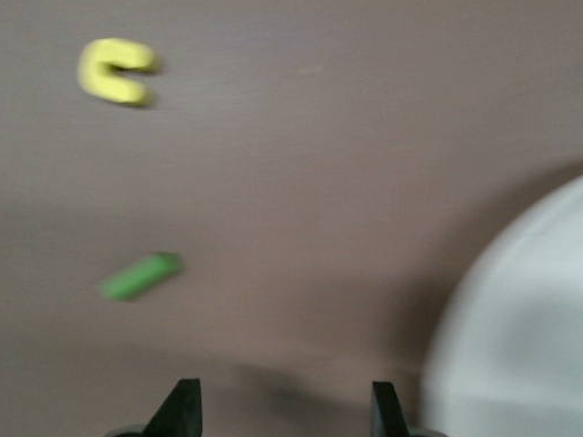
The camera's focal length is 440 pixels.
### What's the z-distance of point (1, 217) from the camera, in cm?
The camera is 20.7 centimeters from point (1, 217).

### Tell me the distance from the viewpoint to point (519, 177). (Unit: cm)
Roughly 17.2 centimeters from the viewpoint.

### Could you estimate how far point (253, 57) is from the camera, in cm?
About 18.7 centimeters from the camera.

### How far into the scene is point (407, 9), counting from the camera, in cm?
It's 17.7 centimeters away.

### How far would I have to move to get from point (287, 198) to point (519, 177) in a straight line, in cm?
Around 9.4 centimeters, point to point.

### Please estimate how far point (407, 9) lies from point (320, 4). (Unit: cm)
Roughly 3.5 centimeters.

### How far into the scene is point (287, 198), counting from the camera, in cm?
18.7 centimeters, roughly.

